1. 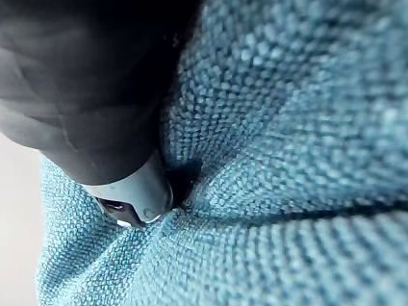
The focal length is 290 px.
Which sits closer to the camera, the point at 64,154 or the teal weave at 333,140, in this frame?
Closer: the teal weave at 333,140
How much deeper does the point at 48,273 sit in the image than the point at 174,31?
Just about 1.8 in.
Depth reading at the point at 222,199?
It's roughly 3.0 in from the lens.
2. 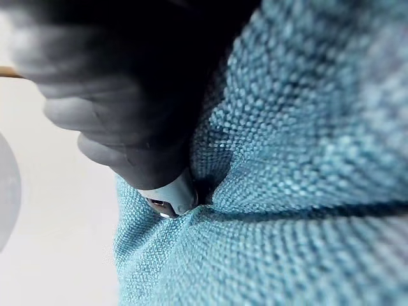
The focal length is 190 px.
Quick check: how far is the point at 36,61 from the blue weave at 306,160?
~2.3 in
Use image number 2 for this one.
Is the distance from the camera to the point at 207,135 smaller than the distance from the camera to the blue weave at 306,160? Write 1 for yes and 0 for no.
0
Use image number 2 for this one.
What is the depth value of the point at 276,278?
Looks like 1.5 in.
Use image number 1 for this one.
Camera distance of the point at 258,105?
Around 2.5 in.
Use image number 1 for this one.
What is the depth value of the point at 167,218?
Around 3.6 in.
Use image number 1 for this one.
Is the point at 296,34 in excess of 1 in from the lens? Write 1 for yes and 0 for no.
1
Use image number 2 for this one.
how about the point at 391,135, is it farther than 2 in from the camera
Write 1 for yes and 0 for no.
0
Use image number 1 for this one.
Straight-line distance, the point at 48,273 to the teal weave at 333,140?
Just about 4.4 in.
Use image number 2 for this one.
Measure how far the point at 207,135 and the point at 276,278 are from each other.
1.7 in or so.
